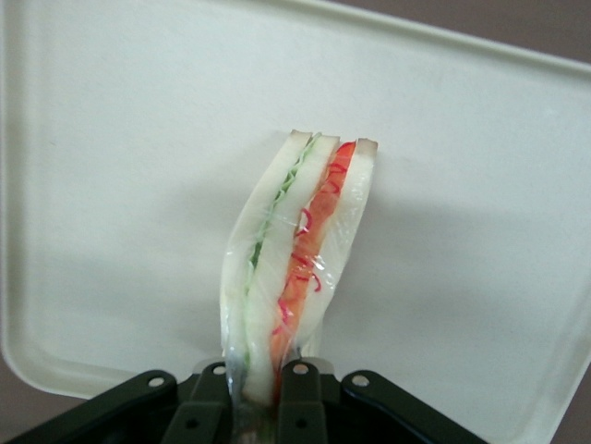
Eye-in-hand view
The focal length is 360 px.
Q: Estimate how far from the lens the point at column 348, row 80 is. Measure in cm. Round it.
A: About 20 cm
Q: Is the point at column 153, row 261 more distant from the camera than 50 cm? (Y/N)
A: N
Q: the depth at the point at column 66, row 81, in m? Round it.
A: About 0.20 m
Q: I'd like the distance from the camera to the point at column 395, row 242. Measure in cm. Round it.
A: About 22 cm
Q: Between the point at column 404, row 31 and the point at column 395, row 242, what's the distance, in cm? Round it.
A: About 12 cm
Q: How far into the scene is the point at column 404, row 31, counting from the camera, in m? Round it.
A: About 0.19 m
